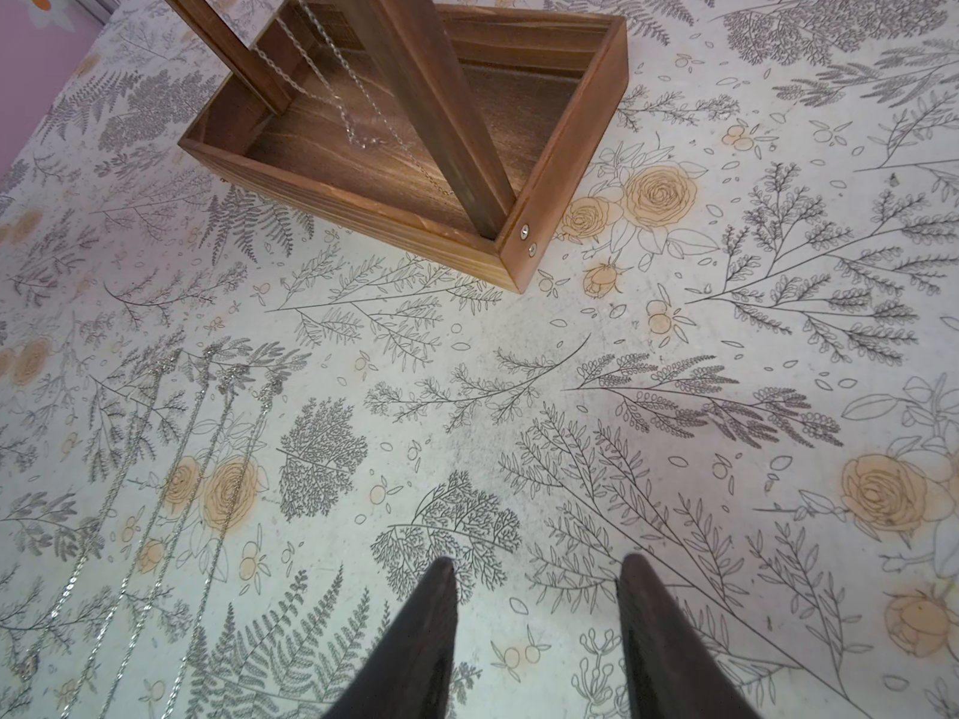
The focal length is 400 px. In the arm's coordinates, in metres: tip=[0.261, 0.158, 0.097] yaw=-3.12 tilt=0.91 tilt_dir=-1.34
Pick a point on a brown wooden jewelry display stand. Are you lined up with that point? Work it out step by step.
Brown wooden jewelry display stand: at (495, 88)
Spot straight below the gripper: (589, 566)
Offset right in the picture: about -0.052 m
Offset up in the picture: about 0.282 m
Picture right, in the arm's axes = (cos(yaw), sin(yaw)) = (cos(-3.12), sin(-3.12)) = (-1.000, -0.022)
Picture up, in the arm's axes = (-sin(yaw), cos(yaw)) = (0.022, -1.000)
Move = offset right * picture right + offset up * picture up = -0.052 * (-1.000, -0.022) + 0.282 * (0.022, -1.000) = (0.058, -0.281) m
New position = tip + move = (0.261, 0.158) + (0.058, -0.281) = (0.319, -0.123) m
Distance to move = sqrt(0.058^2 + (-0.281)^2) = 0.287 m
Lined up (within 0.02 m)? 0.287 >= 0.02, so no
